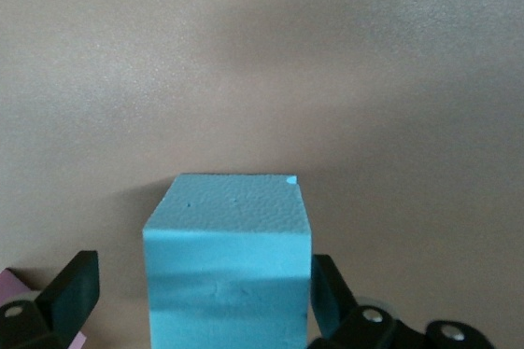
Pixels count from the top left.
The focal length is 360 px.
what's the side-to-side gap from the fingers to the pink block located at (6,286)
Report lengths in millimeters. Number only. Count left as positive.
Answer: 112
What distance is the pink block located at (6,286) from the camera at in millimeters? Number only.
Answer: 198
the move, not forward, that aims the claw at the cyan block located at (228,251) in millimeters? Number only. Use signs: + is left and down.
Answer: -11, -25
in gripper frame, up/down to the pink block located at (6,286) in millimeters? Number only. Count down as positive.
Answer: 23
